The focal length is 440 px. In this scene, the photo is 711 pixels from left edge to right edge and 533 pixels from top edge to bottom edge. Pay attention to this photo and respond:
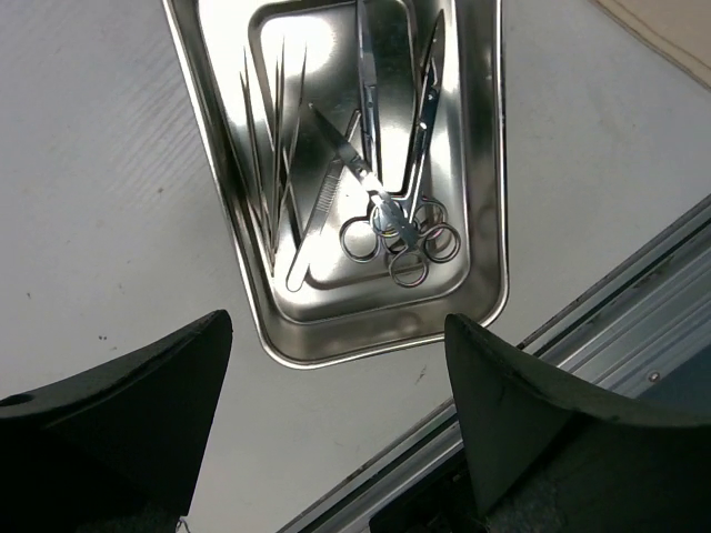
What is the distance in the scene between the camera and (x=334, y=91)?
255 mm

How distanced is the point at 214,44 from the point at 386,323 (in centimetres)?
19.8

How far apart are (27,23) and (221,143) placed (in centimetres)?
11.2

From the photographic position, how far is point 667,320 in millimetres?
357

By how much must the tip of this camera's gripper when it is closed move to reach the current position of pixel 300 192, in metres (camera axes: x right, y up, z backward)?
(-0.028, 0.066, -0.124)

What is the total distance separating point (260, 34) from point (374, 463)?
33.5 cm

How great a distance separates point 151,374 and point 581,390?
0.285ft

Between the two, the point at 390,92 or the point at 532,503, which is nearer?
the point at 532,503

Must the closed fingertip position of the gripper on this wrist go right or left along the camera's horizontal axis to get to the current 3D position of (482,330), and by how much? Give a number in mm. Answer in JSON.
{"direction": "right", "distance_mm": 41}

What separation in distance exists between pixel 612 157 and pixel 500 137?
0.118m

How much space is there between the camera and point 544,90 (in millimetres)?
274

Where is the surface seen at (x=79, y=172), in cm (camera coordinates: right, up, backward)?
(-15.9, 5.7, -25.0)

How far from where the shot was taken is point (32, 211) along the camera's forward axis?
0.835ft

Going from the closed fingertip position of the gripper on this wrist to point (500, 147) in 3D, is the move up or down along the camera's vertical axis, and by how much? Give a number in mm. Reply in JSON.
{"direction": "up", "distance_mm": 85}

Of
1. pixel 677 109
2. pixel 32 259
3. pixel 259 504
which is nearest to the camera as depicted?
pixel 32 259

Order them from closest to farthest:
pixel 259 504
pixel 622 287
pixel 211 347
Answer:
pixel 211 347 < pixel 622 287 < pixel 259 504

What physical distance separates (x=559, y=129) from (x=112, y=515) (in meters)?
0.306

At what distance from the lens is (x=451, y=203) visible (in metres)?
0.289

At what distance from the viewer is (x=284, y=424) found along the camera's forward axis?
344 millimetres

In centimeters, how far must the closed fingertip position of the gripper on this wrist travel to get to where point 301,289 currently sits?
15.3

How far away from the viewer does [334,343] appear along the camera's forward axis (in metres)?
0.289

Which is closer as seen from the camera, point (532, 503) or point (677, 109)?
point (532, 503)

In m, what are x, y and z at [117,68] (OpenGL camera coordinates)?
(-0.128, 0.110, -0.234)

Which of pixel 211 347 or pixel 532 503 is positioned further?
pixel 211 347

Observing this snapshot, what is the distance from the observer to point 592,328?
13.87 inches

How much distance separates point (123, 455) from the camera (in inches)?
3.22

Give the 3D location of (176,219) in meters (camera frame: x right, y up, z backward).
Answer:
(-0.110, 0.032, -0.269)
